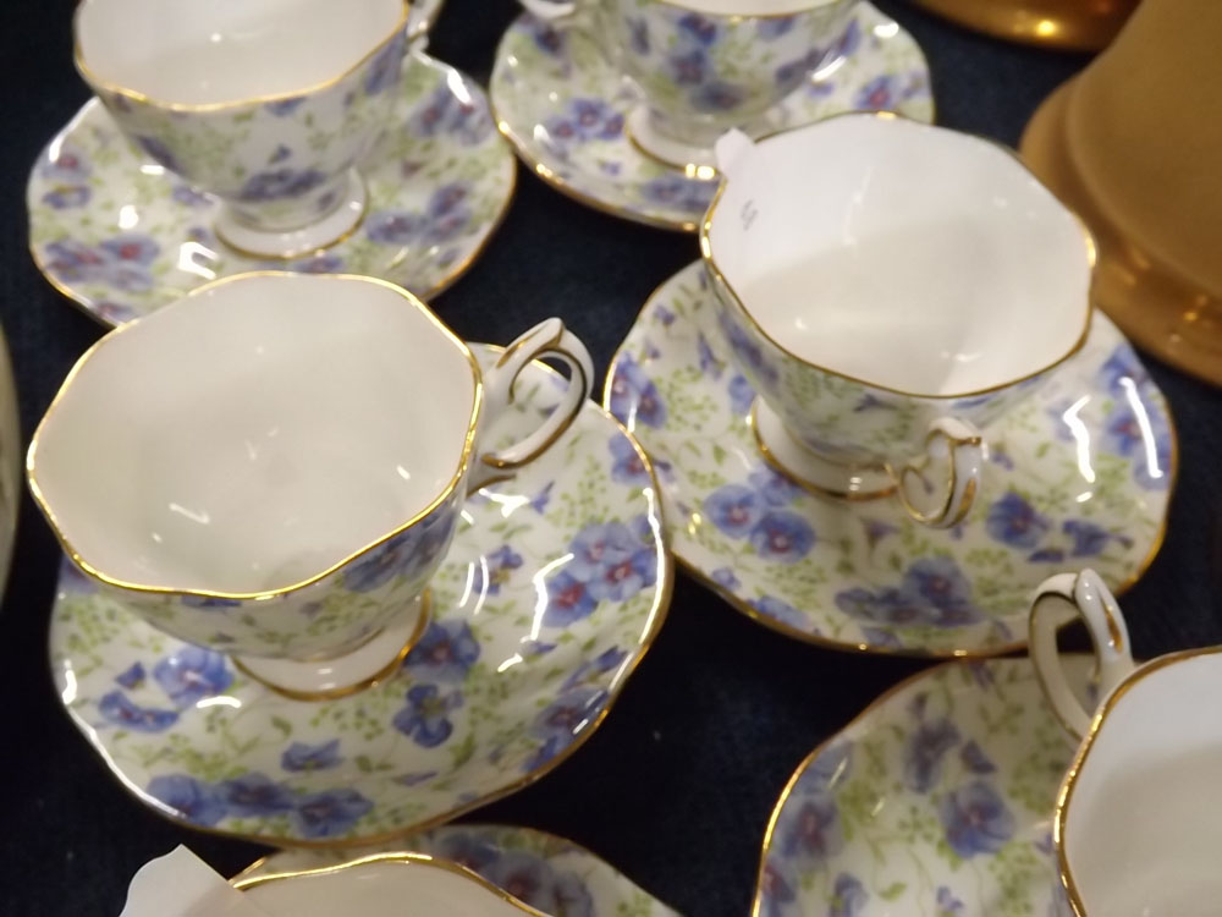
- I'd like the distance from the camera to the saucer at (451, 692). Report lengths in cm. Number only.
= 35.4
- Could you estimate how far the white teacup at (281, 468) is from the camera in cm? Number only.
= 38.6
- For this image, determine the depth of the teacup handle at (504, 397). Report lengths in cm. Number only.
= 34.5
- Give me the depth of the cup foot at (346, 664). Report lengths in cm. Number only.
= 35.5
